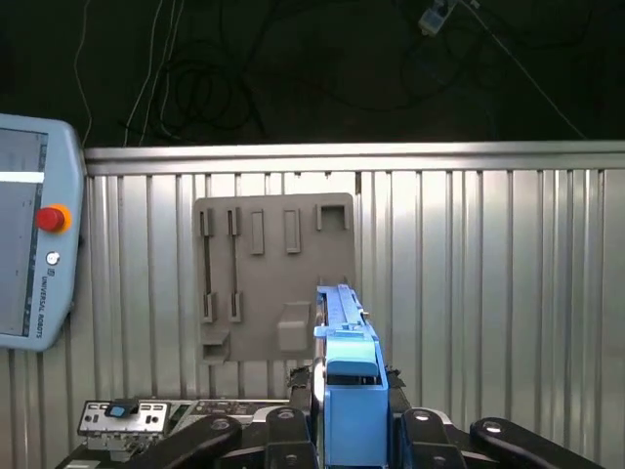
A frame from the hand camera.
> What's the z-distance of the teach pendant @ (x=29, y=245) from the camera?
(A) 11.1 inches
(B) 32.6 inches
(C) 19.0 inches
(C)
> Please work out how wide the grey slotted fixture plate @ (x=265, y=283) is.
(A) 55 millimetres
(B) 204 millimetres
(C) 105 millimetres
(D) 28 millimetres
(B)
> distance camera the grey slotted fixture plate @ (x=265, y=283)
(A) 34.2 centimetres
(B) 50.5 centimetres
(B)
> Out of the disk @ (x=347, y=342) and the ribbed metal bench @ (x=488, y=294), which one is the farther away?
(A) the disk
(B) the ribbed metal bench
(B)
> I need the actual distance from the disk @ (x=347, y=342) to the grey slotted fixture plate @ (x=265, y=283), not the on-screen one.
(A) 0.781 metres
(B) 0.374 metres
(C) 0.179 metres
(B)
